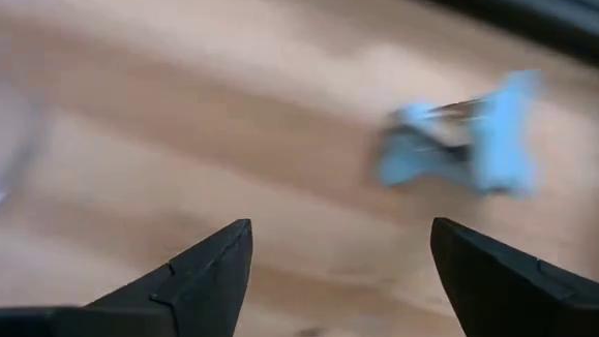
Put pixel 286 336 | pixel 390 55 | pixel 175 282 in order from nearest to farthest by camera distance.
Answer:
pixel 175 282 < pixel 286 336 < pixel 390 55

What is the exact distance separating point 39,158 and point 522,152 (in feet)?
0.616

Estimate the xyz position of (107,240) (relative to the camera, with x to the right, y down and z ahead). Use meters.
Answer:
(-0.068, 0.025, 0.121)

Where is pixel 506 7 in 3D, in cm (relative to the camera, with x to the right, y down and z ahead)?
(8.6, -6.7, 13.5)

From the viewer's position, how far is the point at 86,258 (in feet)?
0.394

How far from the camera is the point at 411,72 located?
0.460 ft

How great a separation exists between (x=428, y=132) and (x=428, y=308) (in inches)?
2.73

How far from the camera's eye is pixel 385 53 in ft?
0.462

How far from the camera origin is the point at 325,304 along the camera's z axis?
123 mm

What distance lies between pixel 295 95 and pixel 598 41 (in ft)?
0.426

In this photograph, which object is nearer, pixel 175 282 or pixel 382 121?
pixel 175 282

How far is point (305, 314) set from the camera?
122 mm

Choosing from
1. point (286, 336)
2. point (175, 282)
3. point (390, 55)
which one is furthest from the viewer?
point (390, 55)

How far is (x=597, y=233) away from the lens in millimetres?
135

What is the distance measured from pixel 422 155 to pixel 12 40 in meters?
0.162

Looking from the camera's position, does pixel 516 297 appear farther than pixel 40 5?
No

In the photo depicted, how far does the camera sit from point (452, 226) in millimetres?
96

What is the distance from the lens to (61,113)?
12.7 cm

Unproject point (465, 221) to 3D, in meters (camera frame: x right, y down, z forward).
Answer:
(0.067, 0.021, 0.132)

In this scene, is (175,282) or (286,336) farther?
(286,336)

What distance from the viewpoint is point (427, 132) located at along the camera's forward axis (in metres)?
0.136

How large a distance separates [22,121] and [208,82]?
0.067 m
